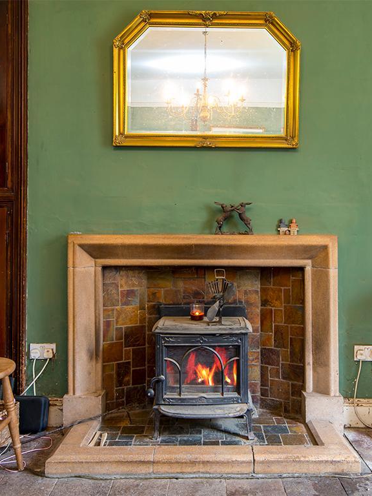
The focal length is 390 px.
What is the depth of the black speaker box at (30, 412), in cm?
229.5
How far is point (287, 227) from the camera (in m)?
2.369
